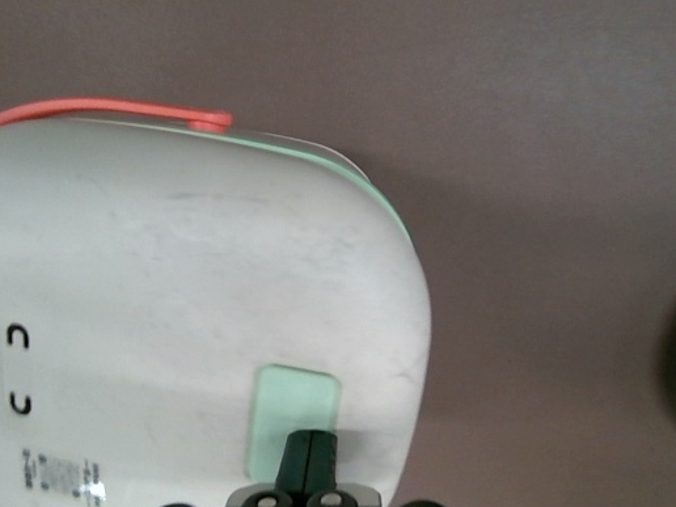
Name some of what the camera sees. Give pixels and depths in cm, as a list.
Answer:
- pale green button (294, 412): 15.0 cm
- cooker (159, 300): 14.5 cm

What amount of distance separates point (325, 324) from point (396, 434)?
0.137 ft

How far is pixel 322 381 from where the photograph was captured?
0.148 meters

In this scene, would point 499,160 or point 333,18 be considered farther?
point 499,160

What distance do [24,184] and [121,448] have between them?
8.4cm

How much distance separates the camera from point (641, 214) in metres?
0.348

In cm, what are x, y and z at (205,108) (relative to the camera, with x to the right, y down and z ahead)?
(-8.6, -9.4, 33.3)

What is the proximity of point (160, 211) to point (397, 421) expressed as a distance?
0.092m

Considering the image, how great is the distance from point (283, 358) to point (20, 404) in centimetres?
8.3

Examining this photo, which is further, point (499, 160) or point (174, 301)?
point (499, 160)

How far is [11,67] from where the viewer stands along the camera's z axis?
0.328 meters

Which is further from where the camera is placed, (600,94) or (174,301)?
(600,94)

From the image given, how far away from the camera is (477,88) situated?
328 mm

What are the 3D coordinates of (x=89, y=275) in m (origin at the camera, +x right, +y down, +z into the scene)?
(-0.070, 0.006, 0.143)

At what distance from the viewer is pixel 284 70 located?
1.071 feet

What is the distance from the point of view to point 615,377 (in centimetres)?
38.0

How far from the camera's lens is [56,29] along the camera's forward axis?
32.2 cm

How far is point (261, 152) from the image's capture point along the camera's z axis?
15.1 cm
